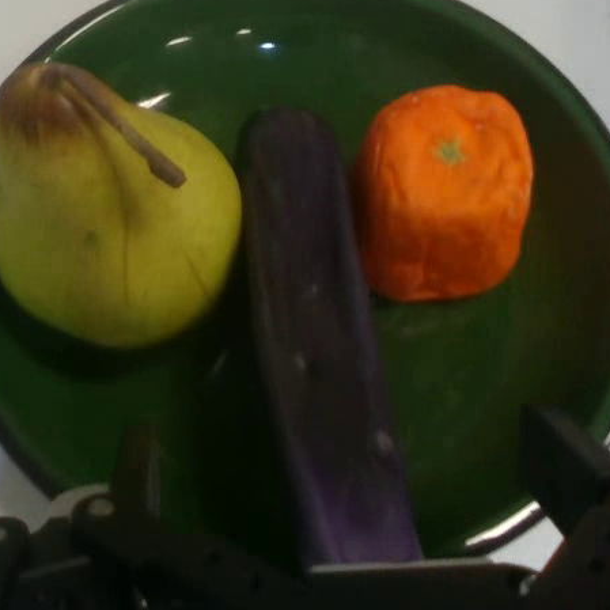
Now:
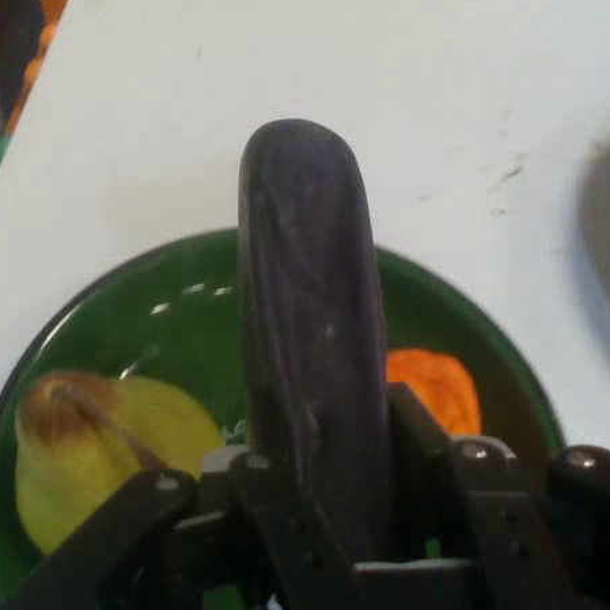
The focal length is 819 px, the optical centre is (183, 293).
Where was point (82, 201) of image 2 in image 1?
out of view
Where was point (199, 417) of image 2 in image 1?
[210, 149]
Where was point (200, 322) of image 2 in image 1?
[201, 74]
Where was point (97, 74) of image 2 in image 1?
out of view
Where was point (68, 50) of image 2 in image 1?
out of view
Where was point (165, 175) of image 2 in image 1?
out of view
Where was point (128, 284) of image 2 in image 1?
[118, 20]
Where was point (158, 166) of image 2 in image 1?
out of view
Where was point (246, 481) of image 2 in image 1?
on the gripper
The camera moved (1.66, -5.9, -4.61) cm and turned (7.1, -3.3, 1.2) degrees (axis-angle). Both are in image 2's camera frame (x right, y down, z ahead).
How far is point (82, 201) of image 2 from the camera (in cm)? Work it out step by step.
Same point in image 1: out of view, so can't triangulate
Depth ~ 42.7 cm
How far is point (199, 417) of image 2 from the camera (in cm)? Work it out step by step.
Same point in image 1: (210, 149)
Lens distortion: small
With the camera's turn undone = (210, 149) rotated by (-7.1, 3.3, -1.2) degrees = (255, 251)
Shift in y = 251 - 417 = -166 px
Pixels from centre = 251 - 293 = -42 px
Depth = (focal length * move down - pixels from centre * move ahead) / shift = (819 * (-5.9) - (-42) * (-4.61)) / (-166) = (-4832.1 - 193.62) / (-166) = -5025.72 / (-166) = 30.3 cm
